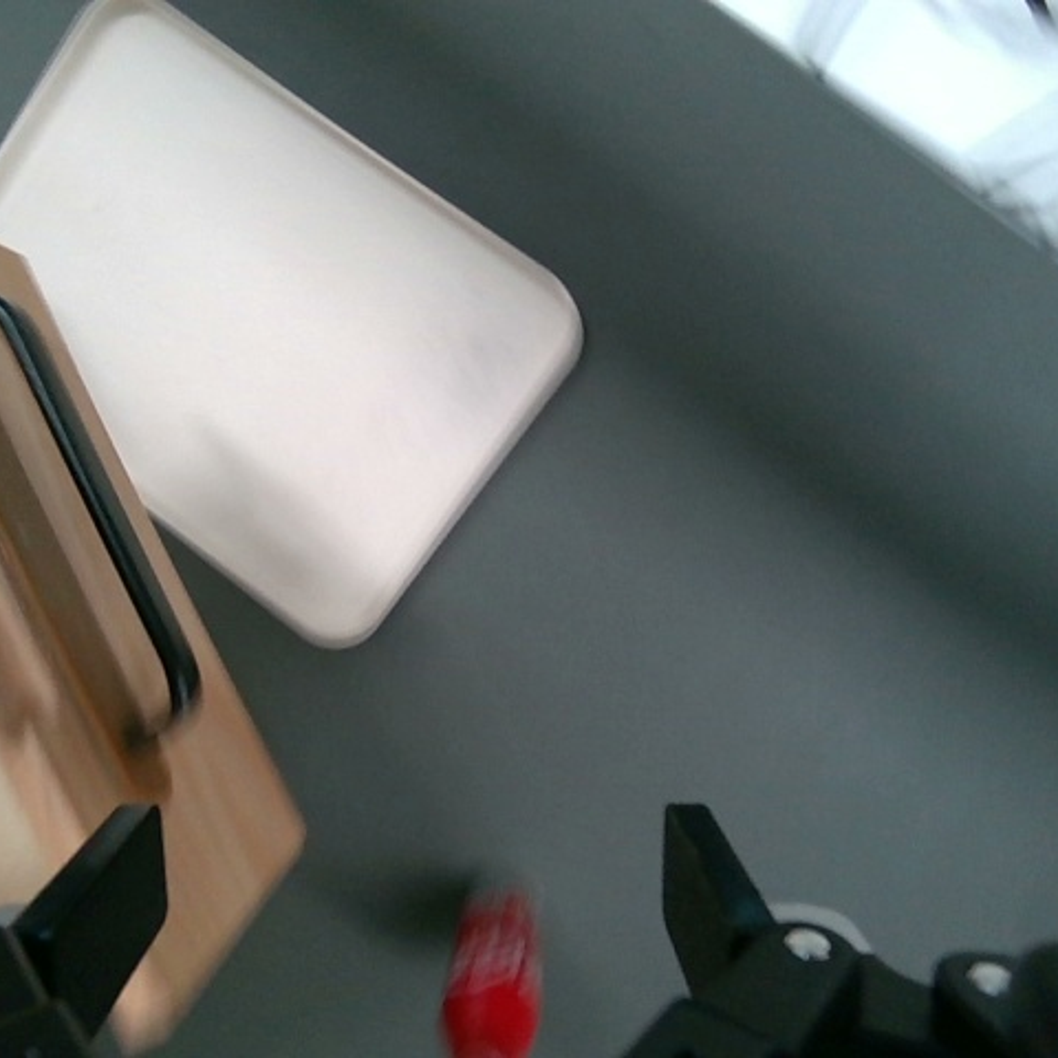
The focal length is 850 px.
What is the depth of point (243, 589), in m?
0.559
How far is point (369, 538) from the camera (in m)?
0.548
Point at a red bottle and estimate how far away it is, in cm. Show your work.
Location: (494, 979)
Edges: (450, 973), (538, 973)
Apparent size = 538 - 450 = 88 px
Actual size ≈ 4.8 cm
Distance = focal length · actual size / apparent size = 850 · 4.8 / 88 = 46.4 cm
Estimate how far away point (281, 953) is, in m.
0.570
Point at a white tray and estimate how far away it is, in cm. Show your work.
Location: (318, 353)
Edges: (7, 140), (474, 490)
Apparent size = √((474 - 7)² + (490 - 140)²) = 584 px
Actual size ≈ 38.6 cm
Distance = focal length · actual size / apparent size = 850 · 38.6 / 584 = 56.2 cm
